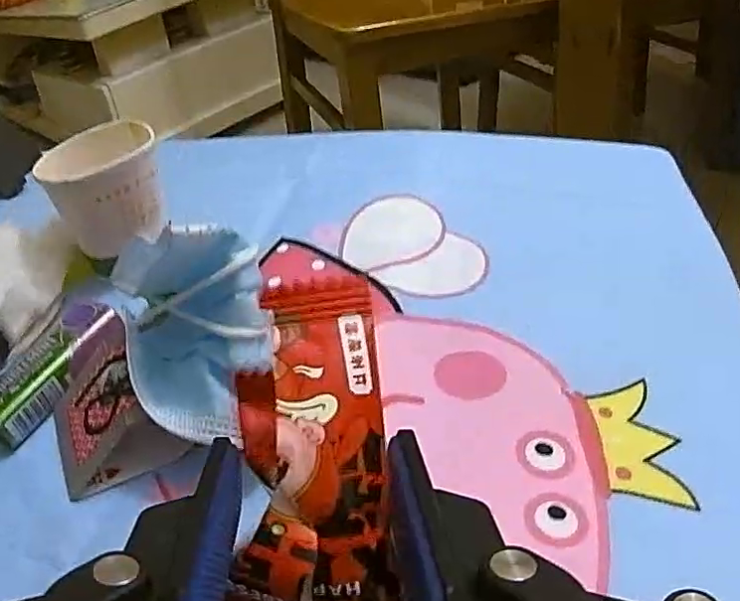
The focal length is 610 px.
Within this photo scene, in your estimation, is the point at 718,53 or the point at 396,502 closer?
the point at 396,502

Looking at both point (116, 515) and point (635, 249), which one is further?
point (635, 249)

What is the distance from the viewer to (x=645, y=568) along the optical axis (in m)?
0.17

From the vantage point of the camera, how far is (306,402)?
111 millimetres

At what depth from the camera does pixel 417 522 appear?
0.09 m

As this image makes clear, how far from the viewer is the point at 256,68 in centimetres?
148.8

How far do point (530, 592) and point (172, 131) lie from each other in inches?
57.46

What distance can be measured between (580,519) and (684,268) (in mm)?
155

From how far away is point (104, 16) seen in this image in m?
1.12

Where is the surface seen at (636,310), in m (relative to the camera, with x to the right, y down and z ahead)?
(0.122, 0.005, 0.260)

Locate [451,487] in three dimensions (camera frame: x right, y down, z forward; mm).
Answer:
(28, 64, 201)

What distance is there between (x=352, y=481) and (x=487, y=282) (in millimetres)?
190

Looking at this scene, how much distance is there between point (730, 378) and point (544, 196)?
0.15 meters

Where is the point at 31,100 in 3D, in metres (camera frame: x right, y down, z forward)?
(-1.056, -0.637, 1.638)

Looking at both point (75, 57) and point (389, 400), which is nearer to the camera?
point (389, 400)

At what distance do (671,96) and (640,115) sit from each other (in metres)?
0.21

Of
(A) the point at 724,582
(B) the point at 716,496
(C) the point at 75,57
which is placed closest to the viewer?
(A) the point at 724,582

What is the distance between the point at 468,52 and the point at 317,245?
620 mm

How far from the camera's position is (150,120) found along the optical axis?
4.329 ft

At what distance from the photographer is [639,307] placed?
0.857ft

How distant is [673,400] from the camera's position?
0.22 meters

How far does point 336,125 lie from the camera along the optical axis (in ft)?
3.07

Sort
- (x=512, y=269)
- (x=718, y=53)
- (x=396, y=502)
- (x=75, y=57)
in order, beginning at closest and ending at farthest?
(x=396, y=502), (x=512, y=269), (x=718, y=53), (x=75, y=57)
